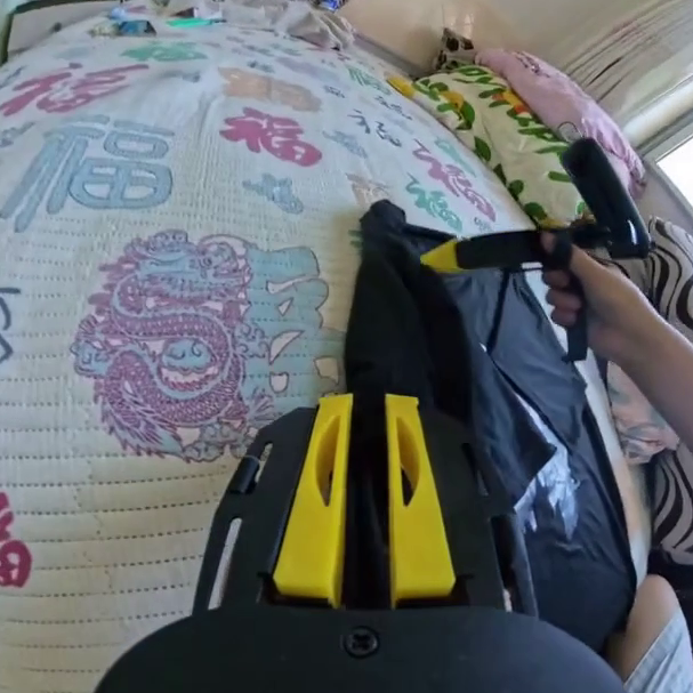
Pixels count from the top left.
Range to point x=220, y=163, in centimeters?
Estimated at 26.6 centimeters.
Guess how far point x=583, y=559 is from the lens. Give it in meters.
Point x=583, y=559 sits about 0.250 meters away.
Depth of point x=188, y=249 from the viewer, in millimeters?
About 205 millimeters from the camera.
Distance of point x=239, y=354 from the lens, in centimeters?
About 18.7 centimeters.
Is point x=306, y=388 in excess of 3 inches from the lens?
yes
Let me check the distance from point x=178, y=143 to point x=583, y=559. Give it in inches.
Roughly 24.3 inches.
